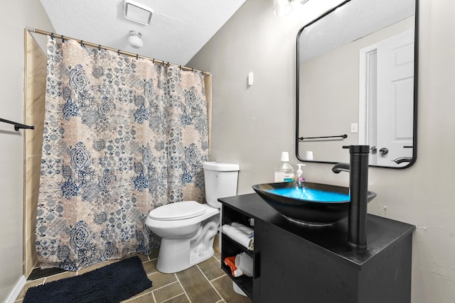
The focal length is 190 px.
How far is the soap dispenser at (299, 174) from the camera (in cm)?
110.8
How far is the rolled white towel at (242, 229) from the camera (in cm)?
109.3
